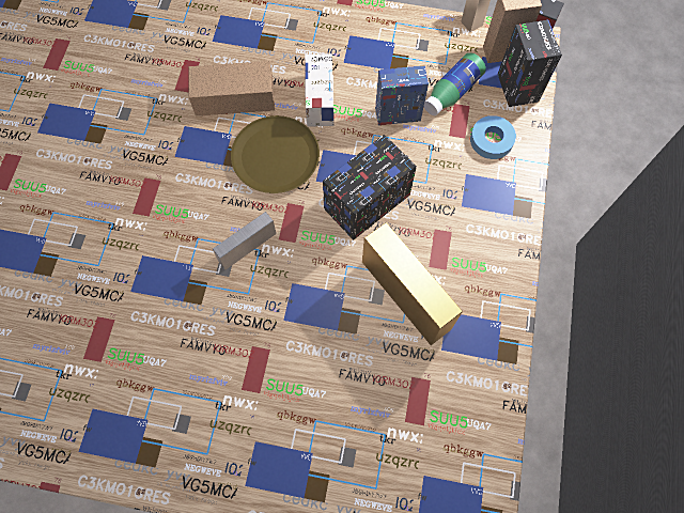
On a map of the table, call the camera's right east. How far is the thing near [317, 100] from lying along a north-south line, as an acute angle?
2°.
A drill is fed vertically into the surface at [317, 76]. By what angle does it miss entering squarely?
0°.
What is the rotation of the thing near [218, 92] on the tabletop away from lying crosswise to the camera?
5°.
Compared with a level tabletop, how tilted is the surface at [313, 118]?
90°.
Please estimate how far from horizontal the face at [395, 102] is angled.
90°.
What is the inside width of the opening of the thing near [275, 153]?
141 millimeters.
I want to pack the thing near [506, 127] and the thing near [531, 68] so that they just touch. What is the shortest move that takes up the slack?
38 millimeters.
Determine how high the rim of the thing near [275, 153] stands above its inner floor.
9 millimeters.
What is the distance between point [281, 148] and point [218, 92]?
134 millimeters.
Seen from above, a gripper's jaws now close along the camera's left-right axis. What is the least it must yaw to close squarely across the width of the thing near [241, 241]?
51°.
